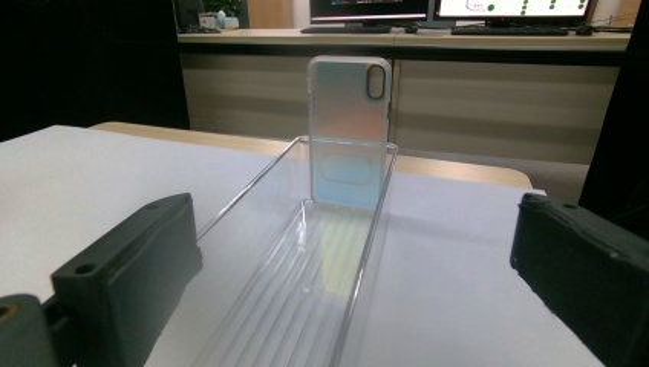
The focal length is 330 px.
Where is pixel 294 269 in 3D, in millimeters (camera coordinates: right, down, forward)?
(-24, 71, 270)

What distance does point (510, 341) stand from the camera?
20.8 cm

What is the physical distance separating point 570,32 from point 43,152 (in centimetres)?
160.1

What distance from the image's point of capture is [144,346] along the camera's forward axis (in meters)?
0.07

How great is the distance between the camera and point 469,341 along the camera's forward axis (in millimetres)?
209

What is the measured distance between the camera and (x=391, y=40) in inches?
47.16

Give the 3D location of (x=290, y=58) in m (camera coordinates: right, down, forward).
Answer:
(-0.153, -0.562, 1.505)

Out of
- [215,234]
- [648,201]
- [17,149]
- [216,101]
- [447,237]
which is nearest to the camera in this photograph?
[215,234]

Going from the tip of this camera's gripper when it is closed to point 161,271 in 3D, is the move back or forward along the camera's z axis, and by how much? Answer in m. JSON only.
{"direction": "back", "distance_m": 0.040}

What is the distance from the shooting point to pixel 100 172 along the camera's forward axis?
43.7 centimetres

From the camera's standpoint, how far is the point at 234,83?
64.79 inches

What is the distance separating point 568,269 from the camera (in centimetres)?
7.3

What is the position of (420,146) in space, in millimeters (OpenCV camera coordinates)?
(447, -171, 1546)

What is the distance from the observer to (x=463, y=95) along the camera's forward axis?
1.38m

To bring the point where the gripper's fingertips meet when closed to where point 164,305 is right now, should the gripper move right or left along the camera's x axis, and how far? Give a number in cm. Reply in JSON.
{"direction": "left", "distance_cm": 4.4}

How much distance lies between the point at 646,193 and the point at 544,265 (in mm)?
1349

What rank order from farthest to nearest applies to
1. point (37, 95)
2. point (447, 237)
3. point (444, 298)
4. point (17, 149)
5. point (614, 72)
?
1. point (614, 72)
2. point (37, 95)
3. point (17, 149)
4. point (447, 237)
5. point (444, 298)

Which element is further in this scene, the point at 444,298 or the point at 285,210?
the point at 285,210

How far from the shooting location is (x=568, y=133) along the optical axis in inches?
52.66

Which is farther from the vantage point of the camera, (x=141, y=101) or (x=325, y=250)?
(x=141, y=101)

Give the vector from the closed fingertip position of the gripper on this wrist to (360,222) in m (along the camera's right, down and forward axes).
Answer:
(0.026, 0.032, 0.208)

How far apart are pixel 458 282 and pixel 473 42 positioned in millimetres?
1056

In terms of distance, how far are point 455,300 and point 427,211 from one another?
115 mm

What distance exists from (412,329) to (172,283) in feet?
0.60

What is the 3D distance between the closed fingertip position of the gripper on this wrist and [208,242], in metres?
0.12

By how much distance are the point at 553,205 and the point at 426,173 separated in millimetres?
391

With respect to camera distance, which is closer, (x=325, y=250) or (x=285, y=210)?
(x=325, y=250)
